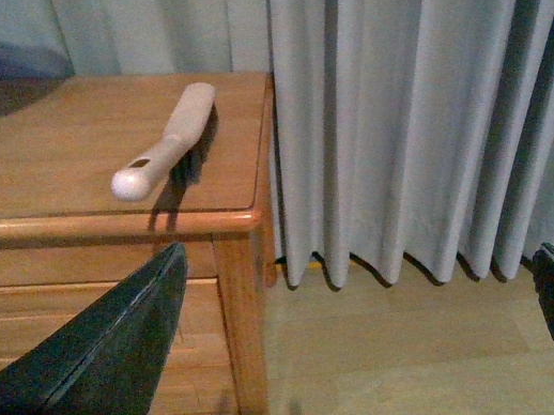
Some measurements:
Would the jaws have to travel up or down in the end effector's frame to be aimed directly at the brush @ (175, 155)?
down
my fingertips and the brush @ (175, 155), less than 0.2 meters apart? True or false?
false
